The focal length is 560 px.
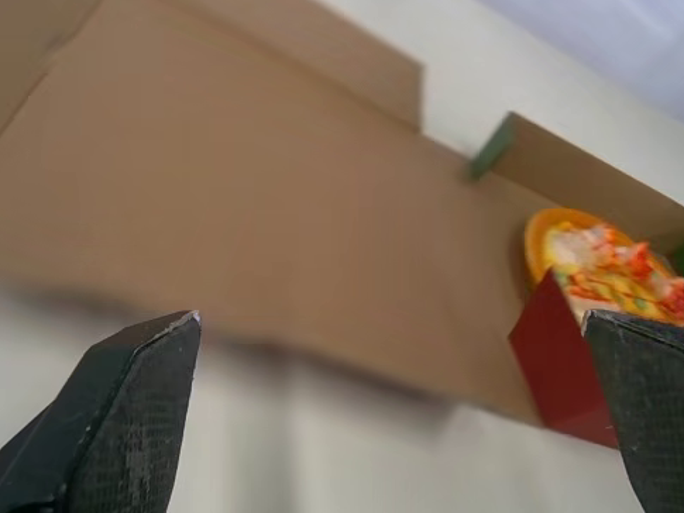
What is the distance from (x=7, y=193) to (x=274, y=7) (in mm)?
230

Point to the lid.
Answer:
(217, 178)

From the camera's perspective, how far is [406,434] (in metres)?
0.21

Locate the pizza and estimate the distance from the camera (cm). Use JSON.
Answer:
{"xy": [604, 268], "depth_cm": 35.8}

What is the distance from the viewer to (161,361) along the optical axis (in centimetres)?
8.1

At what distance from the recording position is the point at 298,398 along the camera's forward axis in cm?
19.6

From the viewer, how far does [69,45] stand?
0.842 ft

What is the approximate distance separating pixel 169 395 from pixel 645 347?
7.1cm

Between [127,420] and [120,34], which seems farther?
[120,34]

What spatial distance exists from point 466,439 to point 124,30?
257mm

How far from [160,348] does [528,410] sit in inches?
8.23

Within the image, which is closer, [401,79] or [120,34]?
[120,34]

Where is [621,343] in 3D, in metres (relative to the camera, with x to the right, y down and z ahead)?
(0.045, 0.014, 0.088)

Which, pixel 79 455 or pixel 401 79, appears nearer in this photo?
pixel 79 455

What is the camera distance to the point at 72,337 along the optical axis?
6.62 inches

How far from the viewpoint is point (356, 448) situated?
0.640ft

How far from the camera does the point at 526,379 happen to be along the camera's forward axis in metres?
0.26

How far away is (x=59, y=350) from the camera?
16.4cm

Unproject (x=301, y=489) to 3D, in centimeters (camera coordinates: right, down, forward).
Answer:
(-1.3, 7.5, 17.5)
